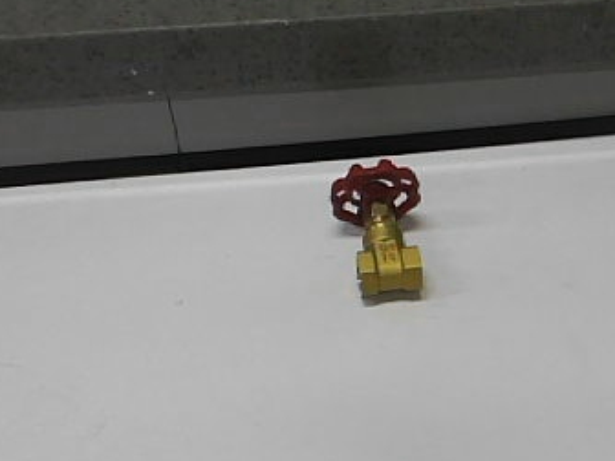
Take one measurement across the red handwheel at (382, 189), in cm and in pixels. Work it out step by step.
Real size ≈ 4.9 cm
Edge pixels: (333, 200), (417, 183)
Apparent size = √((417 - 333)² + (200 - 183)²) = 86 px
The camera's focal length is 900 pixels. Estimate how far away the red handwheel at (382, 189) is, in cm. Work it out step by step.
Distance from the camera = focal length · real size / apparent size = 900 · 4.9 / 86 = 51.3 cm
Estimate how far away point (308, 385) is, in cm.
45.0
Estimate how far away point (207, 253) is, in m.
0.516
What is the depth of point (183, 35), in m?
0.497
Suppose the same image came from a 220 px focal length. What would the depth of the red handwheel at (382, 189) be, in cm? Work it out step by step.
Distance from the camera = focal length · real size / apparent size = 220 · 4.9 / 86 = 12.5 cm
